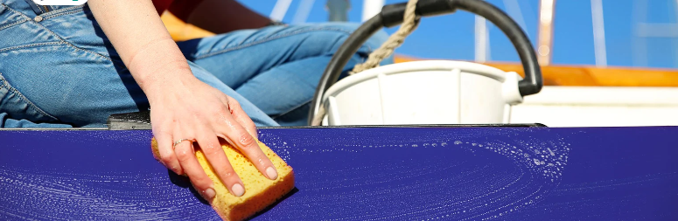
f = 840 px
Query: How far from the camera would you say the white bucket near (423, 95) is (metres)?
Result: about 1.23m
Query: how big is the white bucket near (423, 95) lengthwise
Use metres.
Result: about 0.29m
